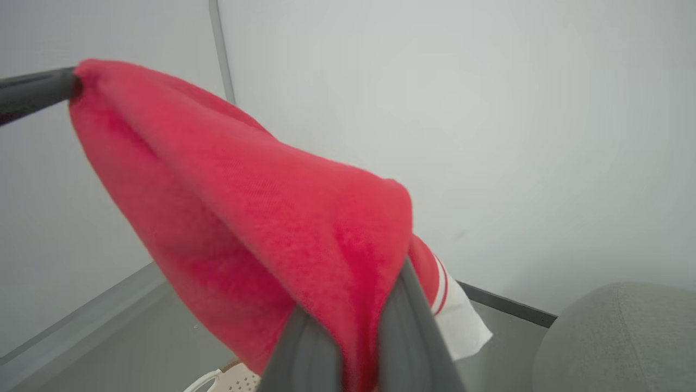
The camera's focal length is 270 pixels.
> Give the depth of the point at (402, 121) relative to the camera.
~63.3 cm
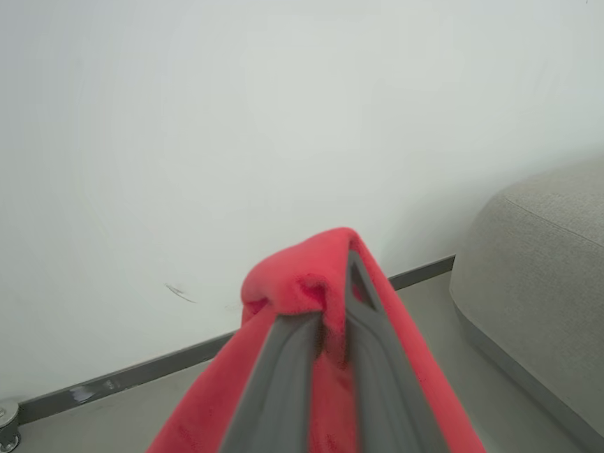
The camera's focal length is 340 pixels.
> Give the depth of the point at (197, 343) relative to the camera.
~67.4 cm
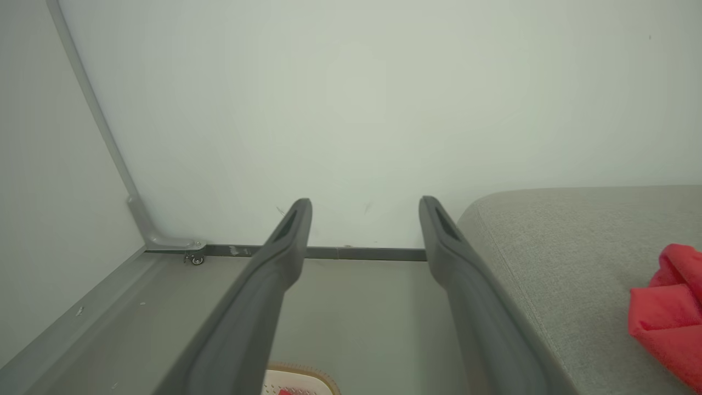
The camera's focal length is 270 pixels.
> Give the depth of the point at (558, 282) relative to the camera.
~30.4 cm
